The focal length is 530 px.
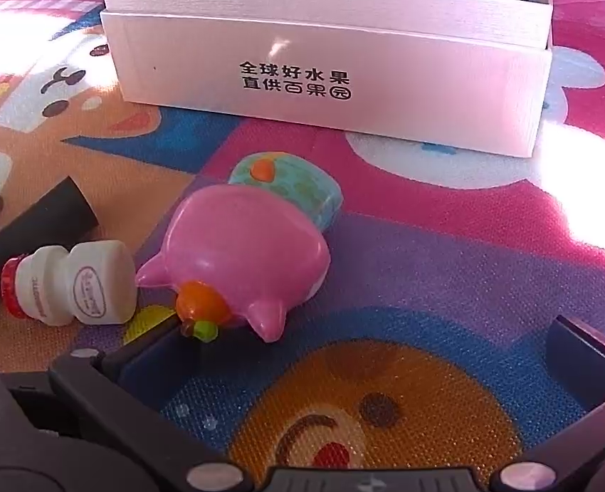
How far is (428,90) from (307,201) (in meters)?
0.073

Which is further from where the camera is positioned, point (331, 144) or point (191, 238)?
point (331, 144)

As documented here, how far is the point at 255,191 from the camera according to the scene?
154 millimetres

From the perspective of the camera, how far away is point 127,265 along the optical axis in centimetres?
16.4

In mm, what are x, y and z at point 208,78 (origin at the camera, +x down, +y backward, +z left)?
(-74, -230, 44)

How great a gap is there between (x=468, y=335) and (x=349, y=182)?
0.079 metres

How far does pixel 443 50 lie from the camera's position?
0.181 meters

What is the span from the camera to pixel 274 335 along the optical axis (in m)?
0.138

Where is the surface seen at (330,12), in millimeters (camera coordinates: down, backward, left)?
(-88, -188, -9)

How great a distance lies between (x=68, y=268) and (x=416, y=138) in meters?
0.144

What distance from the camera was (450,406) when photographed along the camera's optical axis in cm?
13.9

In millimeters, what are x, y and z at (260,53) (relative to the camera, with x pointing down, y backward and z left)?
(-79, -210, 19)

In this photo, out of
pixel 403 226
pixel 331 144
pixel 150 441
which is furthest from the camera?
pixel 331 144

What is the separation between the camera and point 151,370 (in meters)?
0.107

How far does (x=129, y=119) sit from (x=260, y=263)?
149 mm

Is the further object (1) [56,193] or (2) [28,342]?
(1) [56,193]

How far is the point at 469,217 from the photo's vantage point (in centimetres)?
18.5

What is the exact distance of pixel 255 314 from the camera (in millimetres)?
139

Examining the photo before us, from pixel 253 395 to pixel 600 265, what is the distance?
12.2 cm

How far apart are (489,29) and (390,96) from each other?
49 millimetres

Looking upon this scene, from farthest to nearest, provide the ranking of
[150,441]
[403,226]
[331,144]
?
1. [331,144]
2. [403,226]
3. [150,441]

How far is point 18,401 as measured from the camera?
0.081 meters

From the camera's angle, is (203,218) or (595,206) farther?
(595,206)
